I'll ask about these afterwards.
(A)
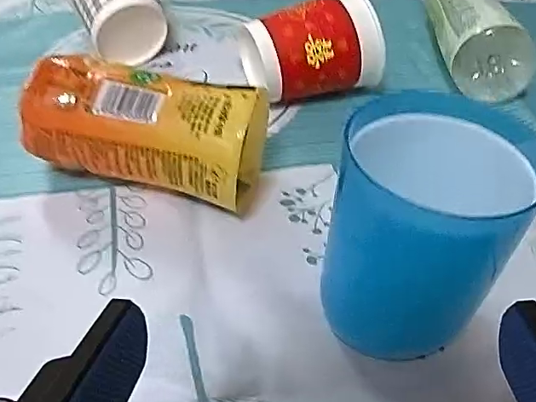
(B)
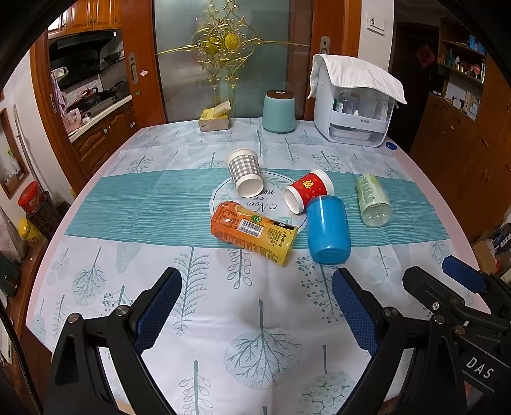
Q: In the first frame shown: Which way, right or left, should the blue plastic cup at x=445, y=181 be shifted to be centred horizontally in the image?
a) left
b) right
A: a)
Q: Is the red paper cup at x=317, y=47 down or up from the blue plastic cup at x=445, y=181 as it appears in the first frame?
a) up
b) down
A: a)
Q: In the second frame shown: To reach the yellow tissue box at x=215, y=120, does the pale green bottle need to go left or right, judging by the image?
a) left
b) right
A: a)
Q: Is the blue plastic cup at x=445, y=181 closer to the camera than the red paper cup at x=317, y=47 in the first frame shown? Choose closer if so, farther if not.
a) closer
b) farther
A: a)
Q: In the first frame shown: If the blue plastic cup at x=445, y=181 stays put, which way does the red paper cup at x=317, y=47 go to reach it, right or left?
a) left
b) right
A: b)
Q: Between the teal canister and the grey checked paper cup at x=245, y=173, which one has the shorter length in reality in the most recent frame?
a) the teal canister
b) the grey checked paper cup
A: b)
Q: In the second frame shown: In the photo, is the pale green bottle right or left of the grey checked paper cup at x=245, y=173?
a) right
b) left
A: a)
